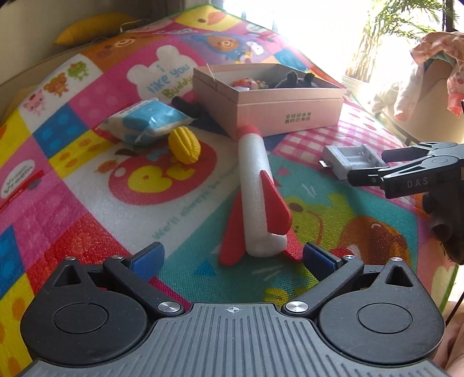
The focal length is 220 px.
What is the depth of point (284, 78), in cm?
41.4
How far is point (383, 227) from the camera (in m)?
0.170
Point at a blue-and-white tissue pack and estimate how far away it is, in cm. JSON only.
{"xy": [147, 121], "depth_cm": 23.7}
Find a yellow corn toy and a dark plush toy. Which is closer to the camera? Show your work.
Yellow corn toy: pixel (184, 144), depth ≈ 22.5 cm
Dark plush toy: pixel (292, 81), depth ≈ 28.2 cm
Compare the depths: 22.5 < 28.2
Answer: yellow corn toy
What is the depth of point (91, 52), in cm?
34.2
